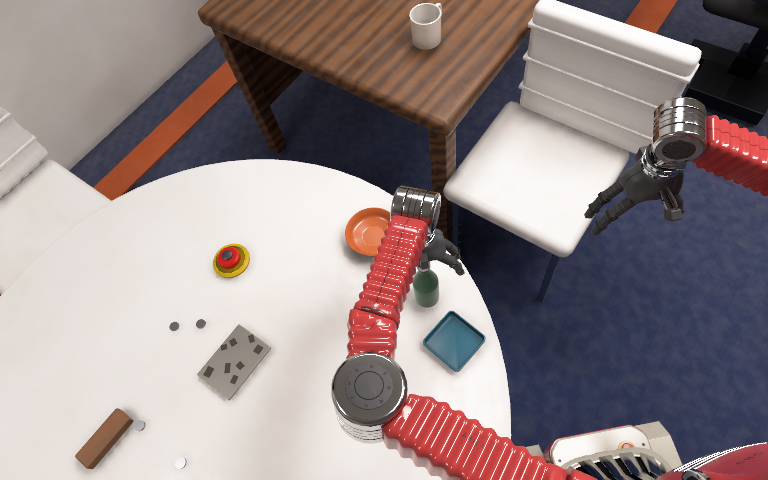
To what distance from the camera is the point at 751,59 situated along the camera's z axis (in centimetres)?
216.6

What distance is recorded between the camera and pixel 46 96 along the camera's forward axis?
229.4 centimetres

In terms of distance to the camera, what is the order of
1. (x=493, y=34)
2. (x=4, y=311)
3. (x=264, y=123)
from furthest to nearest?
1. (x=264, y=123)
2. (x=493, y=34)
3. (x=4, y=311)

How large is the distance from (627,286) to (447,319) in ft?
3.551

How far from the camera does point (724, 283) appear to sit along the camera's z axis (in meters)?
1.929

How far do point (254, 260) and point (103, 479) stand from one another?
21.86 inches

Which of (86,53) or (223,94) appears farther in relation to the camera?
(223,94)

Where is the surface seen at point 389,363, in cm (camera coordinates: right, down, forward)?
(0.7, 16.0, 69.8)

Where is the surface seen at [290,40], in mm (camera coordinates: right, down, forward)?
(-292, -622, 1678)

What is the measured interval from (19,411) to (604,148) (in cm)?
171.9

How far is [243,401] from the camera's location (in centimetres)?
115.4

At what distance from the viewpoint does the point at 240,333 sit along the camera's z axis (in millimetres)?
1218

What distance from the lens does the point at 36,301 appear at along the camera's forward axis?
1.332 meters

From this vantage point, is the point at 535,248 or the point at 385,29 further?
the point at 535,248

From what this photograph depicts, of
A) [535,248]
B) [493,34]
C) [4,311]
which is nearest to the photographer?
[4,311]

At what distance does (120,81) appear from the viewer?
8.356ft

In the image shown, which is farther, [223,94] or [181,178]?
[223,94]

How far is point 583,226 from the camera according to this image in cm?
158.0

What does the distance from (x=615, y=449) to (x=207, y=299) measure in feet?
3.855

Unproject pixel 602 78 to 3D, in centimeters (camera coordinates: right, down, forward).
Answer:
(61.1, -45.2, 150.4)

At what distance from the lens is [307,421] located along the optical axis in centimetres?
111.9

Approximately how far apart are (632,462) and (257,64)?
1.847 m

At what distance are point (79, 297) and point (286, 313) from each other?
53.2cm
